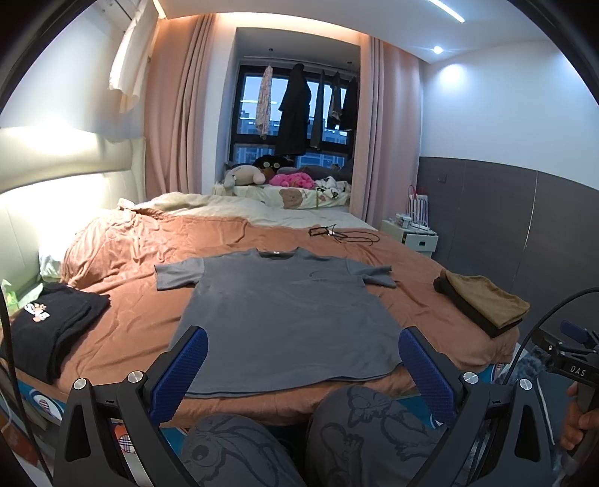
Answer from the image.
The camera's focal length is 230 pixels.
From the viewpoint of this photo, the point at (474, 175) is 1.4 m away.
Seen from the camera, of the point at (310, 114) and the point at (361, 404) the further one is the point at (310, 114).
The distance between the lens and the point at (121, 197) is 1.3 m.
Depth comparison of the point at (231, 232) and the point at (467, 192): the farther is the point at (467, 192).
